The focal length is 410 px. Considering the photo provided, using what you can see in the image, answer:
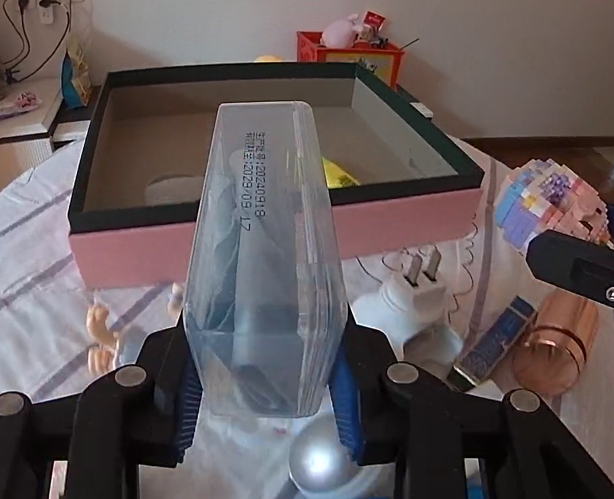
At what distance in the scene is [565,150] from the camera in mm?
2245

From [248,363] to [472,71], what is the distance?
1955 mm

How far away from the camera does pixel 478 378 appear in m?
0.210

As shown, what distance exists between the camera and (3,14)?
0.900 meters

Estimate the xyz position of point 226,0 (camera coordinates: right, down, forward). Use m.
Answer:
(-0.255, -0.819, 1.167)

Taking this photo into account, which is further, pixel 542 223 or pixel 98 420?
pixel 542 223

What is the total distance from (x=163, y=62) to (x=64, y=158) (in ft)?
3.594

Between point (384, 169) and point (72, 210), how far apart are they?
0.882ft

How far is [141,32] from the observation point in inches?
45.03

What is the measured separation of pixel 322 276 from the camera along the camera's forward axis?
0.309ft

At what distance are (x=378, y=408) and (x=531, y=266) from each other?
0.096 m

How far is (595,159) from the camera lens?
7.346 feet

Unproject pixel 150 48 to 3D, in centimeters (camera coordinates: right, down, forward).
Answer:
(-51.9, -66.6, 119.2)

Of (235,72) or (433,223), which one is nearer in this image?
(433,223)

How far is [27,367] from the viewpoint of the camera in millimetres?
183

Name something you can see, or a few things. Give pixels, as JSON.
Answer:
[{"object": "clear case", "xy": [264, 245]}]

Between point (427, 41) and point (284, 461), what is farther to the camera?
point (427, 41)

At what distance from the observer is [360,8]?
4.363 feet
